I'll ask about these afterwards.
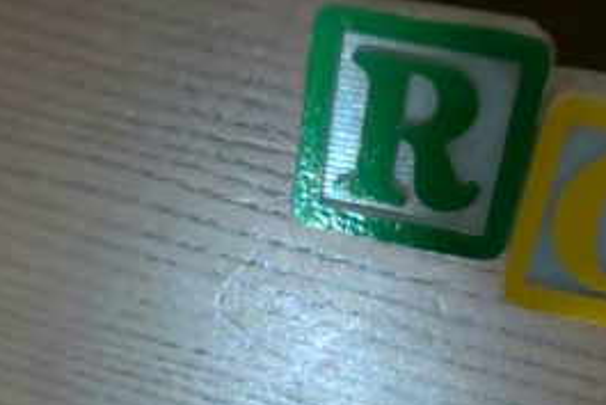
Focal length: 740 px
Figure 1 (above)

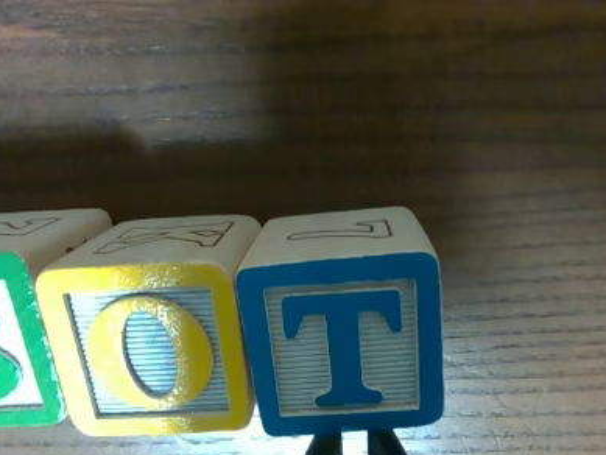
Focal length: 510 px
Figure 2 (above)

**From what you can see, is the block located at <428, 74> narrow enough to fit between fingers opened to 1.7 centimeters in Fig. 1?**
No

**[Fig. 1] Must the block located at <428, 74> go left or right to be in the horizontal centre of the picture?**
Left

